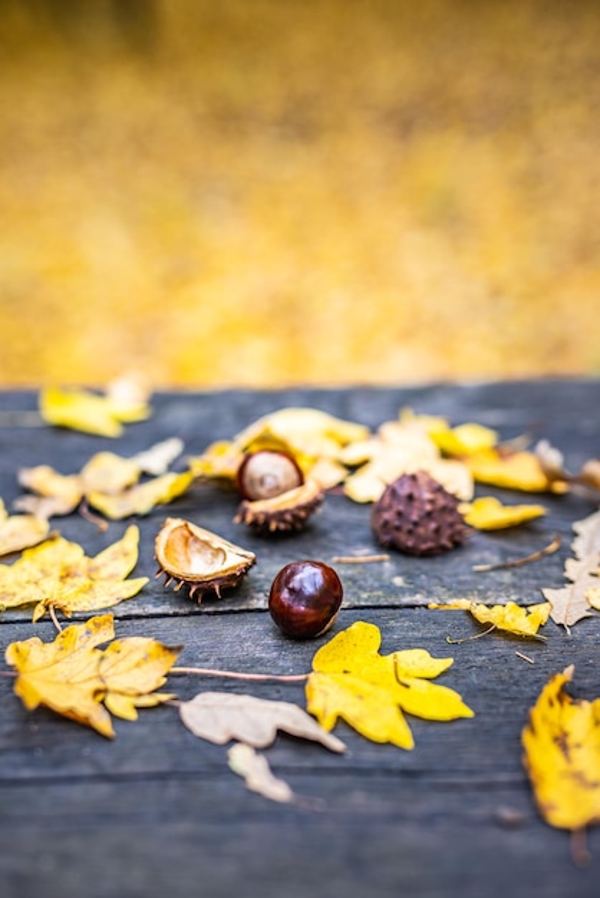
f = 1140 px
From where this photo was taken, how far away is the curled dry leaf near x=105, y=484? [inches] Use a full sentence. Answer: The z-distance from the camera to the curled dry leaf near x=105, y=484 is 24.3 in.
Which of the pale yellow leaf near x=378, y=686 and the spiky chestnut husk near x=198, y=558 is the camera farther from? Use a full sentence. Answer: Of the pale yellow leaf near x=378, y=686 and the spiky chestnut husk near x=198, y=558, the one with the larger depth is the spiky chestnut husk.
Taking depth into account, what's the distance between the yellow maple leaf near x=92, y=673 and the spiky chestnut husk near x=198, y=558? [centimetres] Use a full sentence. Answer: The direct distance between the yellow maple leaf near x=92, y=673 and the spiky chestnut husk near x=198, y=558 works out to 9.7 cm.
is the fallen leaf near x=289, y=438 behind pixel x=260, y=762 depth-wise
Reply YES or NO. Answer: YES
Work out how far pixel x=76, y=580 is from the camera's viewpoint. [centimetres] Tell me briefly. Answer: Pixel x=76, y=580 appears at a camera distance of 50.8 cm.
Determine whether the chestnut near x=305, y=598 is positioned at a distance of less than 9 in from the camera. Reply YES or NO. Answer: NO
